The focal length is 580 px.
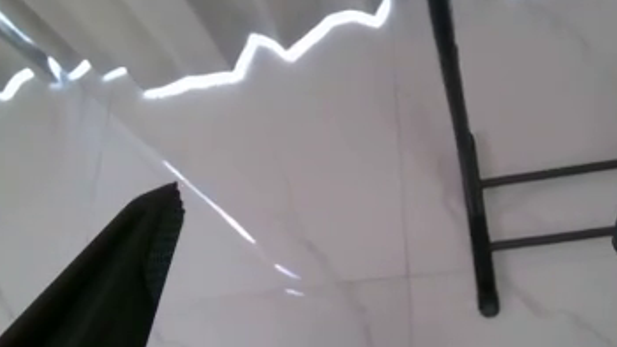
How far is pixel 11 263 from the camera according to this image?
1.414m

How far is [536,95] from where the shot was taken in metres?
1.227

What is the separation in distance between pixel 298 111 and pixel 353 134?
15.4cm

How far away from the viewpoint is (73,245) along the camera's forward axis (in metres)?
1.382

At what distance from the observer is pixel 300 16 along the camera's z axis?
57.99 inches

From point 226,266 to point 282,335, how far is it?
0.205 m

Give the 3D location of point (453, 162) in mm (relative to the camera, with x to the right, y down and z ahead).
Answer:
(310, -20, 1211)

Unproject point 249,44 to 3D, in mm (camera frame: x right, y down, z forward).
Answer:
(-149, -324, 1514)

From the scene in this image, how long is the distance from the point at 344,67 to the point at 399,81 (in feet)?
0.465

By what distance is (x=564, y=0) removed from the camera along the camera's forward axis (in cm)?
130.9

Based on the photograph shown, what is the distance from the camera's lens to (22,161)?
5.067 feet

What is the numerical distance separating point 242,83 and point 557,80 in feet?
2.438

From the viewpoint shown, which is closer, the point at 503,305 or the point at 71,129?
the point at 503,305

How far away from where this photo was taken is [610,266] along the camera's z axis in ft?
3.336

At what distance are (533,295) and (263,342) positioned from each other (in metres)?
0.541

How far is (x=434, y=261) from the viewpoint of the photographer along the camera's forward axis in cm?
112.7

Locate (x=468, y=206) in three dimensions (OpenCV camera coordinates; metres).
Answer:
(0.305, 0.066, 1.078)

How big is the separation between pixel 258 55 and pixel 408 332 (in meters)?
0.794

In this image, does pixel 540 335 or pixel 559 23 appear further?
pixel 559 23

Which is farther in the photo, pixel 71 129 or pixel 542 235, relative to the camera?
pixel 71 129

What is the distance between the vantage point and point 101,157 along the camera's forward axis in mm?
1481
